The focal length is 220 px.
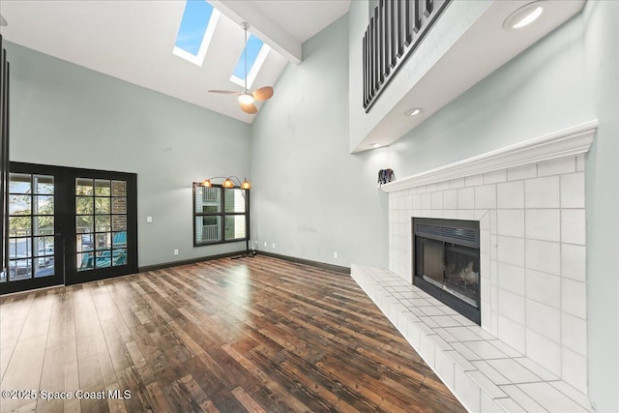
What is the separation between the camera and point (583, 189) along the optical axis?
3.98ft

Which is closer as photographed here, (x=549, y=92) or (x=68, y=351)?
(x=549, y=92)

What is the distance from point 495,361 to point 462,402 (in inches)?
14.0

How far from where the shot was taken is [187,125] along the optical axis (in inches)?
215

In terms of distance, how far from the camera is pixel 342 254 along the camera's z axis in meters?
4.43

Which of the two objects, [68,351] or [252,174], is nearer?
[68,351]

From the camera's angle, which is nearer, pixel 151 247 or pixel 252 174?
pixel 151 247

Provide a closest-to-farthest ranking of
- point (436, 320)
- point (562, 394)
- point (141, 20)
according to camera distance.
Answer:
1. point (562, 394)
2. point (436, 320)
3. point (141, 20)

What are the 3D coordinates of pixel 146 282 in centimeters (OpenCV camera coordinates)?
(-302, 142, 403)

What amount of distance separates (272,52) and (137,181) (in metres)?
4.38

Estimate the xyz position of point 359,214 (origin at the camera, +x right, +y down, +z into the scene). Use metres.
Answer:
(0.95, 0.15, 4.15)

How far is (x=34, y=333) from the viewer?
2.36 metres

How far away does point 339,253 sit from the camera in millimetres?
4469

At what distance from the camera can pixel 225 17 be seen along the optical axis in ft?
14.5

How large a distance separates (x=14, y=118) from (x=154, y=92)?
2229 mm

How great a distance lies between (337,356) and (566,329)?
5.04ft

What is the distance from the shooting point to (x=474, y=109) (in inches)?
76.7

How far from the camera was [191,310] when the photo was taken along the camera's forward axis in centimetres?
283

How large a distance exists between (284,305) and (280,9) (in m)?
5.39

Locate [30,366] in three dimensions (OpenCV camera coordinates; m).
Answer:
(-2.37, 1.35, 1.84)

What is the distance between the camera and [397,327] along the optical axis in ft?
7.55

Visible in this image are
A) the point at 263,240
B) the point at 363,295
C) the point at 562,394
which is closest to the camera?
the point at 562,394

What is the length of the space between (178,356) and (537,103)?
3398mm
